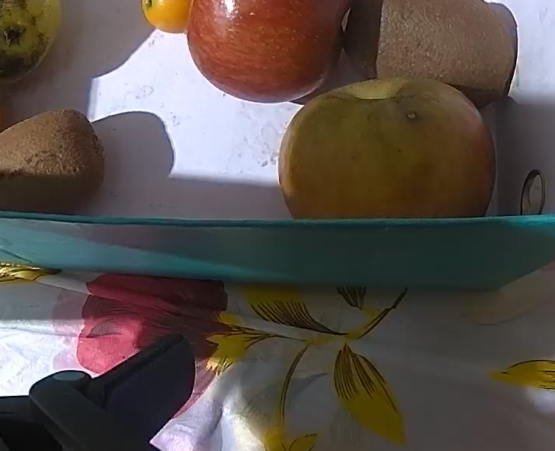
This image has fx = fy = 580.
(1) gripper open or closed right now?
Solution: Can't tell, only part is visible
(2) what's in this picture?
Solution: Several fruits, including brown kiwis and apple-like ones, sit in a teal-edged tray on a floral cloth, with part of a dark gripper at the lower left.
(3) Pixel <482, 428> further away than the green-yellow apple seen at <387, 150>? Write 1 for yes and 0 for no.
Solution: 1
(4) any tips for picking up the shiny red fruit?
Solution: Grip gently, avoid bruising it
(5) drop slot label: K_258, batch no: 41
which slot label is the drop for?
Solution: The drop slot label is K_258.
